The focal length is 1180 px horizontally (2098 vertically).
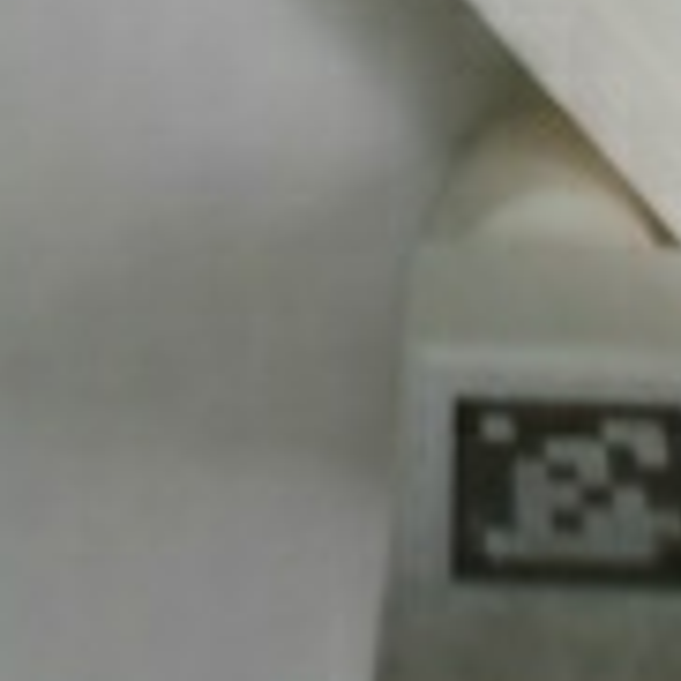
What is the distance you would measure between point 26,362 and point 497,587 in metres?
0.099

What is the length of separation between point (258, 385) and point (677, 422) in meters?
0.076

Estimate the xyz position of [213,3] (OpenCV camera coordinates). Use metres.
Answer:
(-0.016, -0.024, 0.155)

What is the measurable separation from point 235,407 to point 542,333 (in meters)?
0.063

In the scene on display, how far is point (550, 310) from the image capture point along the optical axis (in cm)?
11.5

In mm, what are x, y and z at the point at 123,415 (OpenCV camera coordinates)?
(-29, 6, 167)

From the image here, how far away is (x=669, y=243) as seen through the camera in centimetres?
12.7

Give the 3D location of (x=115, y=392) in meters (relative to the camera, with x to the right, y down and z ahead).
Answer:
(-0.030, 0.004, 0.166)

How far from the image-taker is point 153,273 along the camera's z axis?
0.163 metres

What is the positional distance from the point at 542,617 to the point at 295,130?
83mm

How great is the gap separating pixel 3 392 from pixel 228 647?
0.117 ft

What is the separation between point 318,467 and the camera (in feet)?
0.542

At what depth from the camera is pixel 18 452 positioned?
6.67 inches

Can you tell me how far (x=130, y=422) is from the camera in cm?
16.7

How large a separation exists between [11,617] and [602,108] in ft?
0.314

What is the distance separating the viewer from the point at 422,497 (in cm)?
9.2

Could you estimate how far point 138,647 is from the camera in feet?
0.569

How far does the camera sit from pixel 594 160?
0.433 ft
